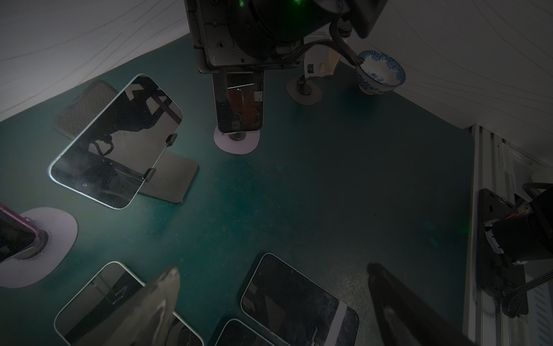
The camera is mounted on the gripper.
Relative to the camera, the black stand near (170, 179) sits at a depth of 293 mm.
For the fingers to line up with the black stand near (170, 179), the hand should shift 152 mm to the left.
